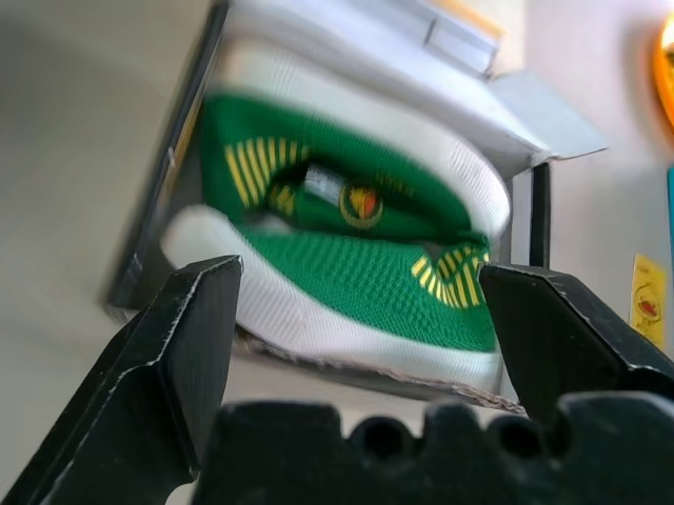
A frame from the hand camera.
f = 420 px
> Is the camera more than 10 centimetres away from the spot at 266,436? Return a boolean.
false
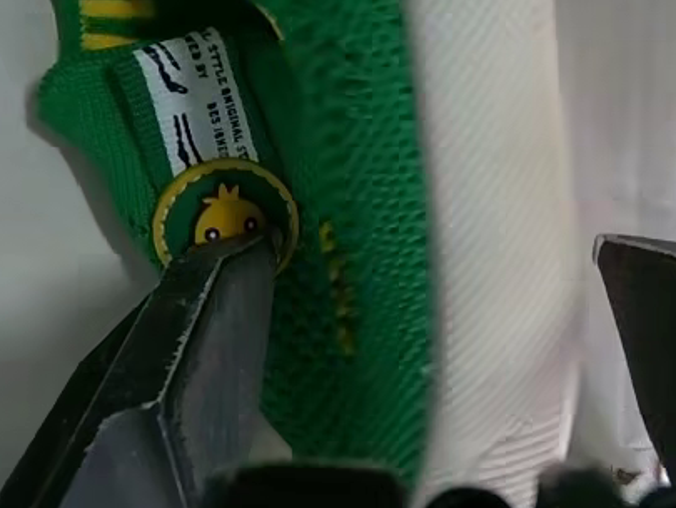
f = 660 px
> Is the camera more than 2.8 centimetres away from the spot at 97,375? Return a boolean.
true
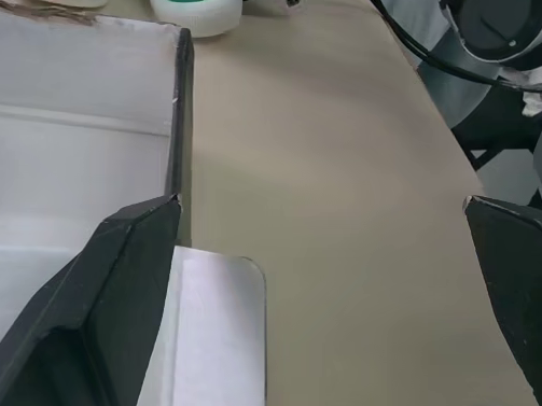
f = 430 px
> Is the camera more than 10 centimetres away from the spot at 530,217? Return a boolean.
false
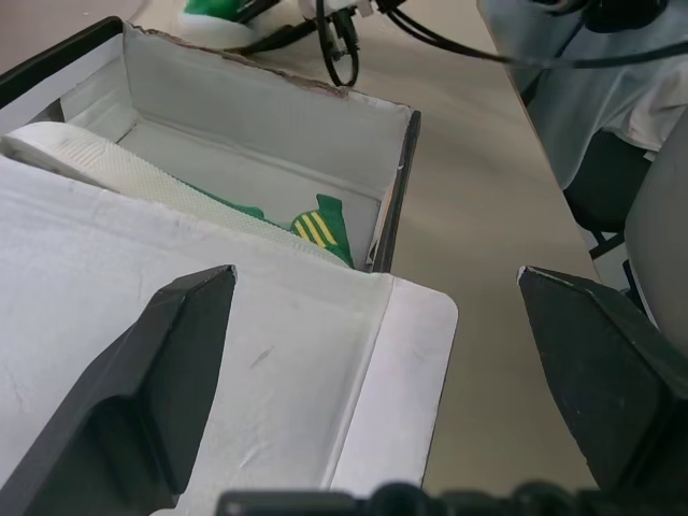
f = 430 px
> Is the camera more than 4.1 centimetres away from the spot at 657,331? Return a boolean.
true
